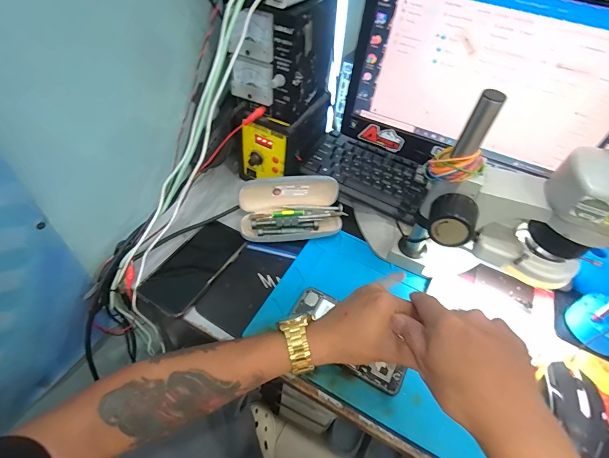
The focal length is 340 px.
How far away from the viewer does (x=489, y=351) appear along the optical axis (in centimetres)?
24.6

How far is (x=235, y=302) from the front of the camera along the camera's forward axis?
0.458 metres

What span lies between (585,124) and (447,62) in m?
0.183

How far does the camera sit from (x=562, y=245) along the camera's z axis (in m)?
0.388

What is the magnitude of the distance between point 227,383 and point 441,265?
35.4 cm

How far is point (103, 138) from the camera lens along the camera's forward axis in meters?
0.406

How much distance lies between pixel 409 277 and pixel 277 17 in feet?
1.280

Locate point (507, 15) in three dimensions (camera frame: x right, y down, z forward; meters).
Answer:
(0.234, -0.246, 0.388)

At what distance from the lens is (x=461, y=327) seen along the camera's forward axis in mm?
267

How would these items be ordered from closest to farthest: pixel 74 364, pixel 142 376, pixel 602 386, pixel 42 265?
pixel 142 376 → pixel 42 265 → pixel 602 386 → pixel 74 364

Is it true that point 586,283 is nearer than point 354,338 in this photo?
No

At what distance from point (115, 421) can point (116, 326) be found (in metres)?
0.263

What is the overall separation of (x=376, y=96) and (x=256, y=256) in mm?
302

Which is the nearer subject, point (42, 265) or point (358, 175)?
point (42, 265)

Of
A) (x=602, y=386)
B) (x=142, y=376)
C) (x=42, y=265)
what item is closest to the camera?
(x=142, y=376)

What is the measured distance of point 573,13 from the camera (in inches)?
14.18

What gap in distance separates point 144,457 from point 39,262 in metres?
0.300

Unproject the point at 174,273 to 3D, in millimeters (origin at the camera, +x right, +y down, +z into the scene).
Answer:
(-202, 69, 525)

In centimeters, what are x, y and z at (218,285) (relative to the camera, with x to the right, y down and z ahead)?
(-12.0, 7.8, 47.0)

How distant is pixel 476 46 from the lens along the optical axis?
1.366 ft

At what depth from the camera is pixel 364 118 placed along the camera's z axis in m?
0.537

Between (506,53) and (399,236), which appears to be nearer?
(506,53)

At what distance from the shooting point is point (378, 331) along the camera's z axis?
33.4 cm
